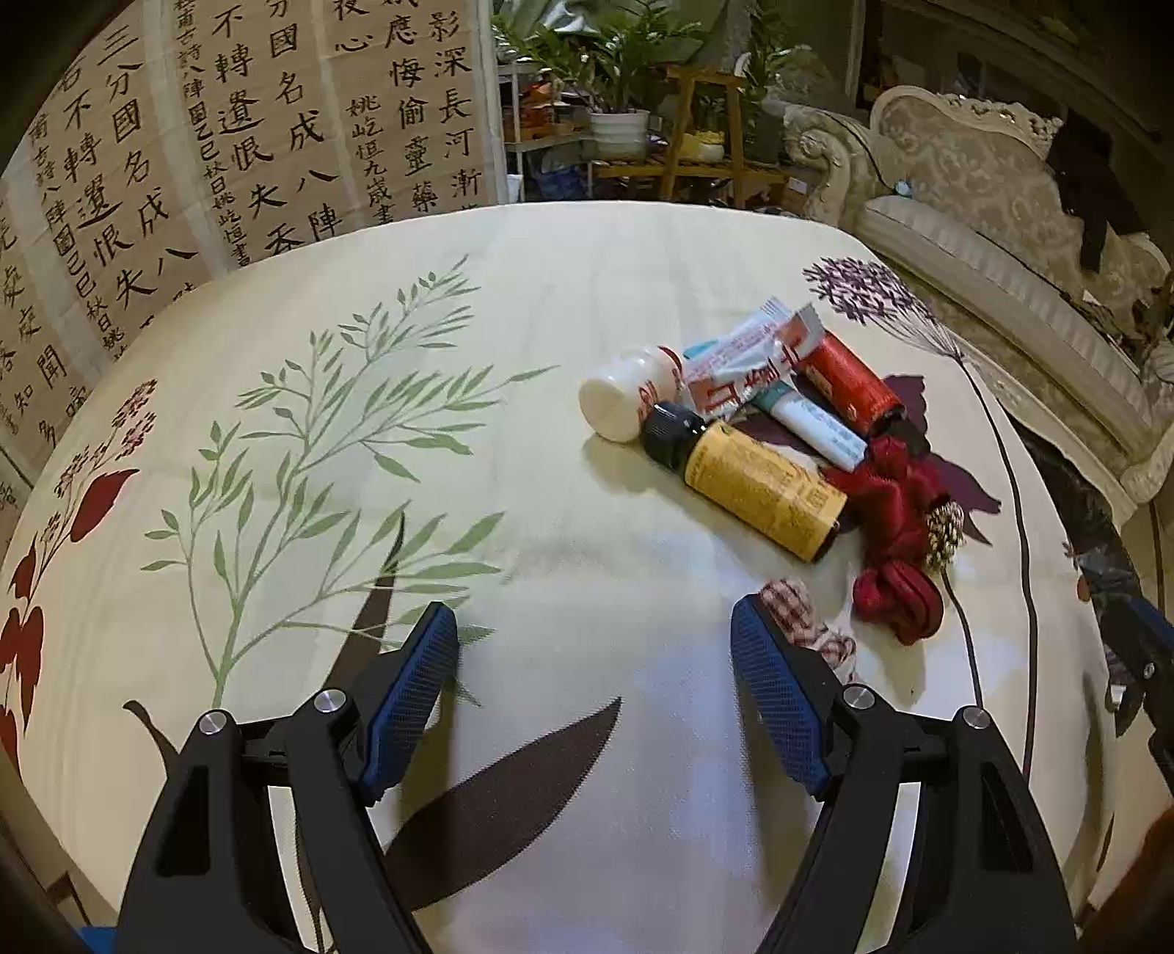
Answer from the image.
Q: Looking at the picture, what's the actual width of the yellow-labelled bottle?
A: 2.3 centimeters
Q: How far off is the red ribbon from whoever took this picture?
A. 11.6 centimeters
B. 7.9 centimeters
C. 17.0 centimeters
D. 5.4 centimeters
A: A. 11.6 centimeters
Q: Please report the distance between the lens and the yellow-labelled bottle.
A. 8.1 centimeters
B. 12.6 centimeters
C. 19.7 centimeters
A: B. 12.6 centimeters
